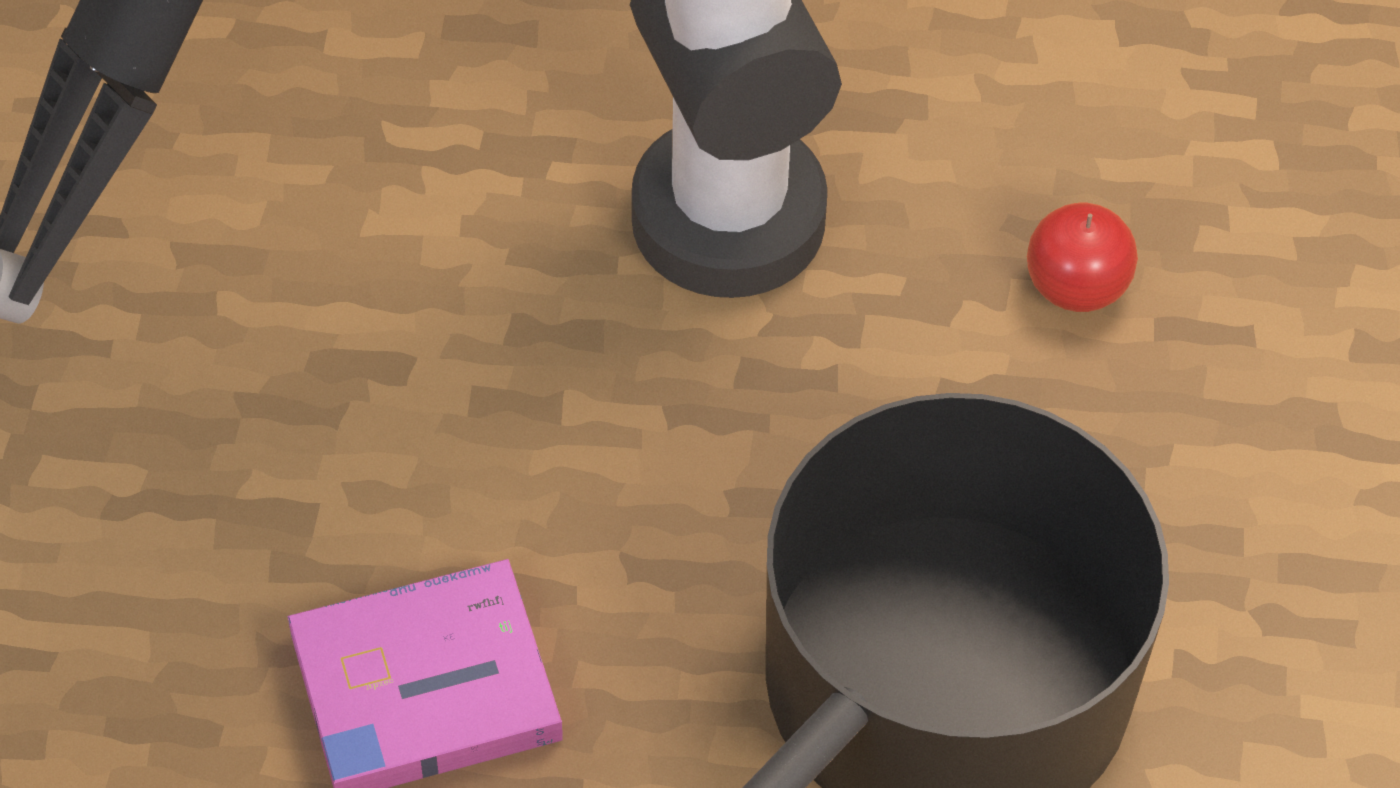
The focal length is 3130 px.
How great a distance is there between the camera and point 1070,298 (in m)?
1.753

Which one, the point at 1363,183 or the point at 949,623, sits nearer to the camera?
the point at 949,623

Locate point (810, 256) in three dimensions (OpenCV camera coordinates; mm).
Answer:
(63, -79, 1791)

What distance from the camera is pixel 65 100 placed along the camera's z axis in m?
1.602

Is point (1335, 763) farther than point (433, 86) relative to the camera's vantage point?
No

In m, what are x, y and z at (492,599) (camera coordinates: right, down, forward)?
(-0.109, 0.108, 1.647)

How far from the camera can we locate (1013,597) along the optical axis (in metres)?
1.673

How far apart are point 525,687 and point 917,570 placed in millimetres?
224

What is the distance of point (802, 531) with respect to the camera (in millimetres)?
1636

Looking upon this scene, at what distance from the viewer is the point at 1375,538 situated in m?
1.702

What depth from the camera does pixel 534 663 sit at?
5.334ft

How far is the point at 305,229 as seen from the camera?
181.0cm

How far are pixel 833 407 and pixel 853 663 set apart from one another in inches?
6.52

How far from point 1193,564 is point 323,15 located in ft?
2.057

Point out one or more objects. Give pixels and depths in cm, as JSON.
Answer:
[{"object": "box", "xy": [425, 678], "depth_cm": 162.0}]

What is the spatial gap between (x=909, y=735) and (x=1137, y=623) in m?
0.174

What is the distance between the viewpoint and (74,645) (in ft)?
5.422

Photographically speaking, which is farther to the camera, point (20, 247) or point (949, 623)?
point (20, 247)
